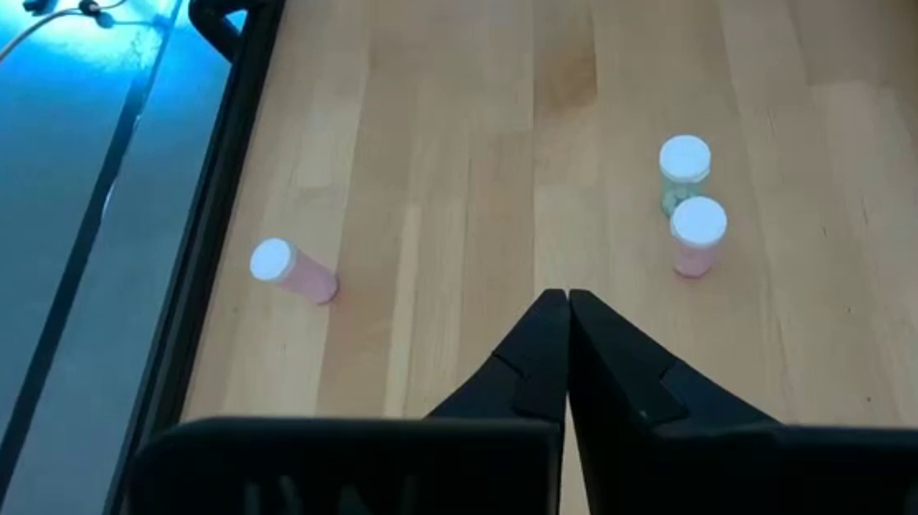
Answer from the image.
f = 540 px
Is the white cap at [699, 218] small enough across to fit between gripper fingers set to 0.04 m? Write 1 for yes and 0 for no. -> 1
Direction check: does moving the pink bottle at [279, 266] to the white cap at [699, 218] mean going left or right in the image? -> right
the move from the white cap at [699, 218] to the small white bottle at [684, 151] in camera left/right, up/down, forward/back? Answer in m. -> 0.002 to the left, 0.036 up, 0.016 forward
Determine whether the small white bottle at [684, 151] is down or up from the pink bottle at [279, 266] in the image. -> up
